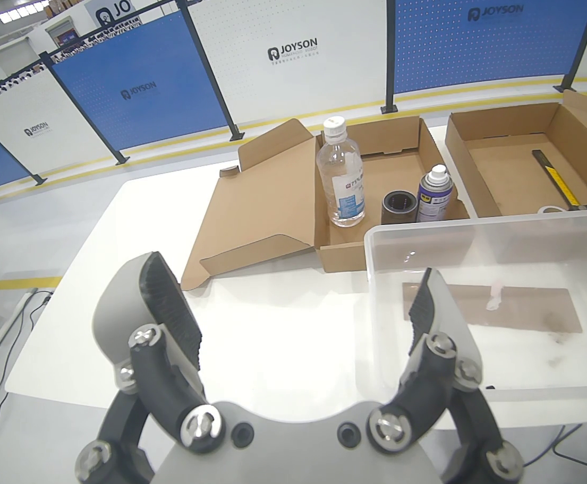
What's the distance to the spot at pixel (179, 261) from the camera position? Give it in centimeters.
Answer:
Roughly 50.9 centimeters.
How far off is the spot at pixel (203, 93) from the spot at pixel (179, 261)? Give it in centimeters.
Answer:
Roughly 247.2 centimeters.
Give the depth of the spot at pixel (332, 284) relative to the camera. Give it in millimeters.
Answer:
Roughly 398 millimeters.
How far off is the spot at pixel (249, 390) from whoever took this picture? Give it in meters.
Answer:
Roughly 0.328 meters.
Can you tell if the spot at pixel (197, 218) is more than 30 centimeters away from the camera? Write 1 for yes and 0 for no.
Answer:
1
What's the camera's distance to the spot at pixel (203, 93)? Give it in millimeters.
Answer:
Roughly 2421 millimeters.
